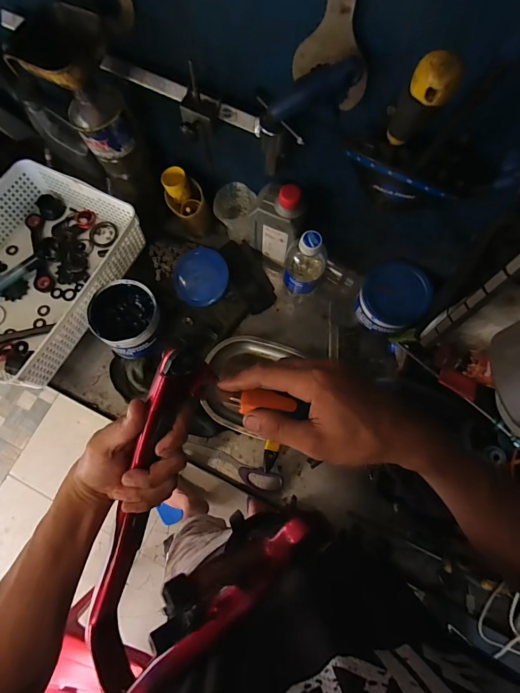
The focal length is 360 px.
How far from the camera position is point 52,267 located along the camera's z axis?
0.62m

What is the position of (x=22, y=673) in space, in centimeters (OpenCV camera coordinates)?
(-20.6, 28.4, 31.0)

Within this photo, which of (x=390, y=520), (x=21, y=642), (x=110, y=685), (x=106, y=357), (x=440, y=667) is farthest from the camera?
(x=106, y=357)

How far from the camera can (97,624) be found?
426mm

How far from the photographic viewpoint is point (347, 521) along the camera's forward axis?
0.54 meters

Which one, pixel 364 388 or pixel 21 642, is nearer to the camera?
pixel 364 388

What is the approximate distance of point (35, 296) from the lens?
612mm

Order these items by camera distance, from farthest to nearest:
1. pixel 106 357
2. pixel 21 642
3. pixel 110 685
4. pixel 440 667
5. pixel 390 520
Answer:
pixel 106 357 → pixel 390 520 → pixel 110 685 → pixel 21 642 → pixel 440 667

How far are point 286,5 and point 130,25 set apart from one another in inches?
7.35

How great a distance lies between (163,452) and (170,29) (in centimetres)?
45.1

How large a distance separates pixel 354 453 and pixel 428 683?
0.432ft

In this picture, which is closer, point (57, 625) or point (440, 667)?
point (440, 667)

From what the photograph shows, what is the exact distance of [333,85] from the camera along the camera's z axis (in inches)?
12.79

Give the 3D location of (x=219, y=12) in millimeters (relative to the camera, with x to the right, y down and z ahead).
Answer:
(-41, -343, 367)

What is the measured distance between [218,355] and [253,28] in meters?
0.42

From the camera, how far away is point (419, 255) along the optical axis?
0.52 meters

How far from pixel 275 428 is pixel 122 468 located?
0.15 m

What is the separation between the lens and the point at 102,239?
65.1cm

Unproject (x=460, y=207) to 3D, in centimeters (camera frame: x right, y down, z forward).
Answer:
(24.1, -16.8, 42.9)

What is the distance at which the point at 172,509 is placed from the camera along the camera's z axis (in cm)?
130.6

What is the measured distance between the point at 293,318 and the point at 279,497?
29.7 centimetres

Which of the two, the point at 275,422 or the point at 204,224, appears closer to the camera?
the point at 275,422

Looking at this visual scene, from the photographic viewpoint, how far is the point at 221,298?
0.64 meters
